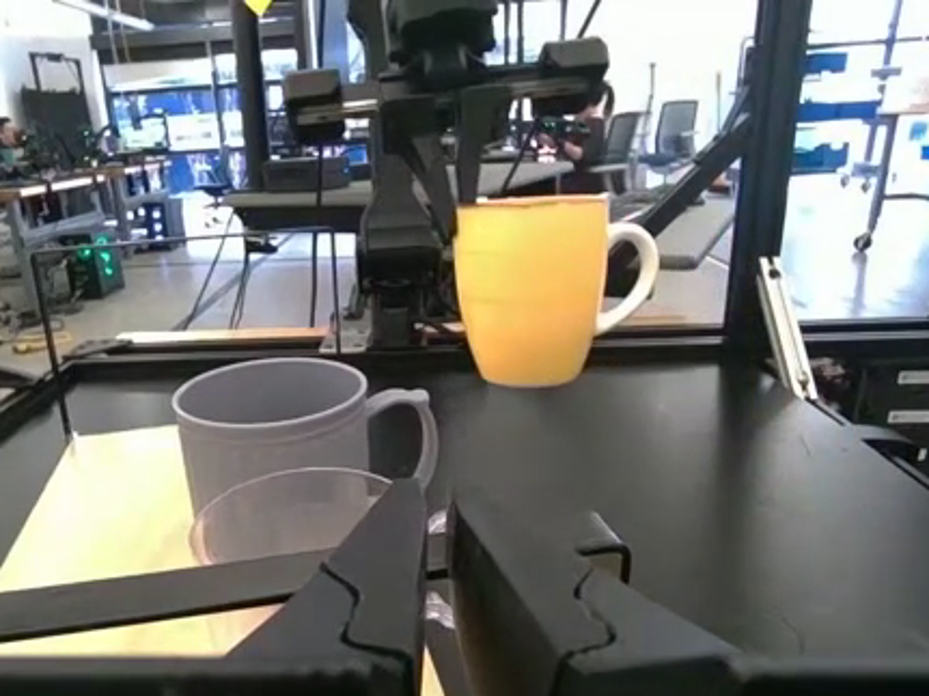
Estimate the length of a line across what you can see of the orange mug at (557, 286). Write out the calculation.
Real size ≈ 10.3 cm
Edge pixels: (557, 197), (557, 384)
Apparent size = 384 − 197 = 187 px
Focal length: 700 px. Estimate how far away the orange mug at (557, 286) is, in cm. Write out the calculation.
Depth = focal length × real size / apparent size = 700 × 10.3 / 187 = 38.6 cm
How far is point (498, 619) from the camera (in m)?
0.078
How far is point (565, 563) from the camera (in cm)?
7.6
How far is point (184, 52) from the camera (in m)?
4.959
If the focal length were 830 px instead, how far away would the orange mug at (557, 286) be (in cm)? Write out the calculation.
Depth = focal length × real size / apparent size = 830 × 10.3 / 187 = 45.7 cm
